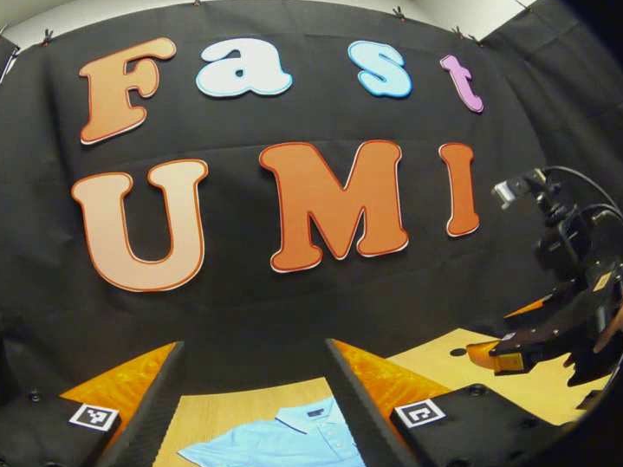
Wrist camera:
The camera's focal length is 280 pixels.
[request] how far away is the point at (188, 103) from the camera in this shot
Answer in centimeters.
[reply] That's 54 cm.
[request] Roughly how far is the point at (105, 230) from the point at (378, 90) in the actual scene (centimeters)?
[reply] Somewhere around 82 cm.
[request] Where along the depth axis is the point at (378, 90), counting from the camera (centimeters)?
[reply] About 67 cm.
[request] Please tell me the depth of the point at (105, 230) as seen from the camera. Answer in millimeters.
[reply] Estimated at 501 mm.
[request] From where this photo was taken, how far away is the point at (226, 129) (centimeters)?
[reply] It's roughly 57 cm from the lens.
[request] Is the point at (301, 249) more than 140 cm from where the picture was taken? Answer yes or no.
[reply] No
